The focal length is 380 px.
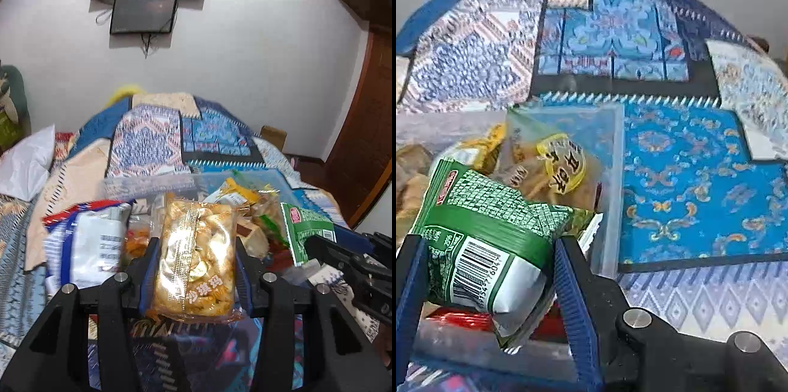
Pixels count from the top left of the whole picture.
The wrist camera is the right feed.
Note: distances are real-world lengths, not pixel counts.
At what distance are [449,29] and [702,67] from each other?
1.135 ft

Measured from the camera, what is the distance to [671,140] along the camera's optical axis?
0.340 meters

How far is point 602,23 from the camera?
478 mm

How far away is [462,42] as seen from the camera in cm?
45.6

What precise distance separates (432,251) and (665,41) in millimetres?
444

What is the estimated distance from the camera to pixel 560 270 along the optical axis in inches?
4.12

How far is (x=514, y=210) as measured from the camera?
115 millimetres

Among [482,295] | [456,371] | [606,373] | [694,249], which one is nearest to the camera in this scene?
[606,373]

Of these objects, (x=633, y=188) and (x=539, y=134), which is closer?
(x=539, y=134)

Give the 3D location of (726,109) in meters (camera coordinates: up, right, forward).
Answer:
(0.086, 0.147, 0.381)

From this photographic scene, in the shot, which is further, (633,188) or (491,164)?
(633,188)

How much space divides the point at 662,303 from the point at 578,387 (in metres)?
0.072

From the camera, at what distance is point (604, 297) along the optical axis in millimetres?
90

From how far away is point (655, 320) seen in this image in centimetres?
8.2

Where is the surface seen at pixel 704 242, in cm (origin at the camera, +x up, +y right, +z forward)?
(-3.3, 8.0, 25.6)

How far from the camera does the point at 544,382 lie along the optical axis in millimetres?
197

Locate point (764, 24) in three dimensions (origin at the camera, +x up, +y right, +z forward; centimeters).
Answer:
(61.7, 71.5, 126.6)

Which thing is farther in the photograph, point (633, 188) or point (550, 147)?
point (633, 188)

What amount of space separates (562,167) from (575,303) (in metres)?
0.119

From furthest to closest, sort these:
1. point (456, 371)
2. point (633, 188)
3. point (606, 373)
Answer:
point (633, 188) > point (456, 371) > point (606, 373)

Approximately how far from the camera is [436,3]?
54.5 cm

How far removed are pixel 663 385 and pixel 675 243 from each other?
200mm

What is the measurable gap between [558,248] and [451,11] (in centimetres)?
48.7
